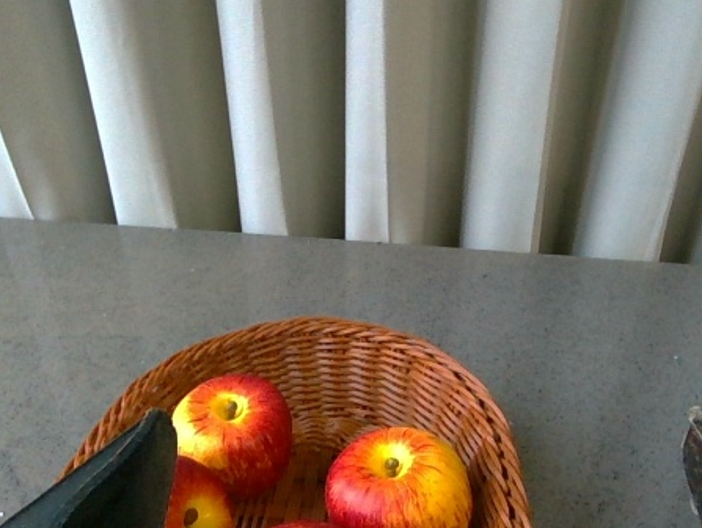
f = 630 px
Find any red-yellow apples. Give the pixel, then the depth in cm.
(401, 495), 28.3 centimeters

Give the 3D distance separating the spot at (52, 90) and the spot at (476, 299). [cm] Just the number.
49.6

